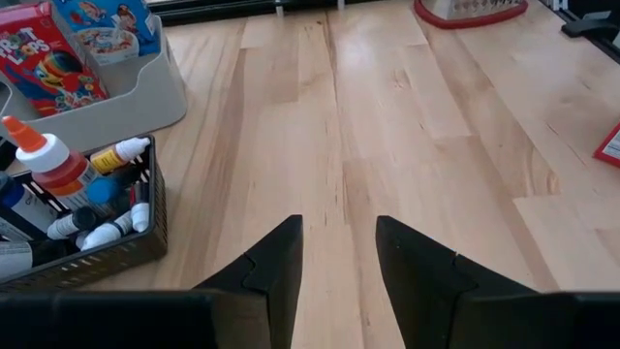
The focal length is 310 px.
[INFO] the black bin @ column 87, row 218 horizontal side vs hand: Left
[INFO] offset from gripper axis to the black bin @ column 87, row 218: 18.7 cm left, 5.8 cm down
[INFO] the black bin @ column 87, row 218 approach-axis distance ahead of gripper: 12.1 cm
